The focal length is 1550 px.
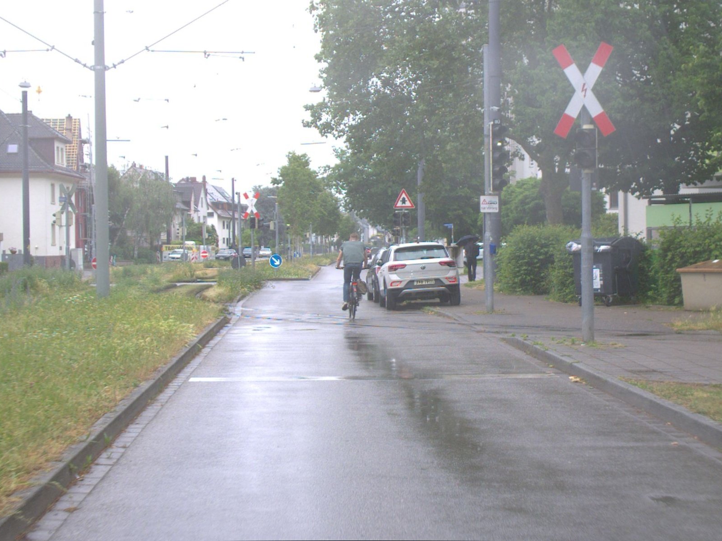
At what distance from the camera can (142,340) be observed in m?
18.3

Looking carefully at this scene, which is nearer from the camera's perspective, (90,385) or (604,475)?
(604,475)

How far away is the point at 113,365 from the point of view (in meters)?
15.3

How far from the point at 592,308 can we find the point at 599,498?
23374 mm

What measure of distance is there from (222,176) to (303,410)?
58.6 metres

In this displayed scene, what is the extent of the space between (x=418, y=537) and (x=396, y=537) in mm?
118

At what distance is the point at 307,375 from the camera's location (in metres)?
18.2

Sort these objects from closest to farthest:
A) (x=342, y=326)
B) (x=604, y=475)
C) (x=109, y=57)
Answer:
(x=604, y=475) < (x=342, y=326) < (x=109, y=57)

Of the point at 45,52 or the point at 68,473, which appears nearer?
the point at 68,473

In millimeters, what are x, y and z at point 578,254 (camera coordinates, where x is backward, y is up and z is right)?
(-35268, 360, 4961)

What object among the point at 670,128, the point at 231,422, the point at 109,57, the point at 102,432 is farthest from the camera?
the point at 670,128

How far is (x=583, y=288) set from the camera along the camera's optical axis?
34.9m

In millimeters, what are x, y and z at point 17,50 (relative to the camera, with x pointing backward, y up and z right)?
(-33095, 4684, -7361)

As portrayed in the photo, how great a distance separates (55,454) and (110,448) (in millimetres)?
1301

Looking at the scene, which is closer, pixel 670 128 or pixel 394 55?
pixel 670 128

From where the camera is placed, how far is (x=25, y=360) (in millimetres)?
14636

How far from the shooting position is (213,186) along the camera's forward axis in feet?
237

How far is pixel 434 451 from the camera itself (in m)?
11.5

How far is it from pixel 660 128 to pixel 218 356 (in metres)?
17.2

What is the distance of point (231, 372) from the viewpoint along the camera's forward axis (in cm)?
1858

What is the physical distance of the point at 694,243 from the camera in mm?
30457

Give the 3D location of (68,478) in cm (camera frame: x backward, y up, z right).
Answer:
(-938, -126, -178)

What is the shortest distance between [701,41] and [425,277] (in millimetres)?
8266
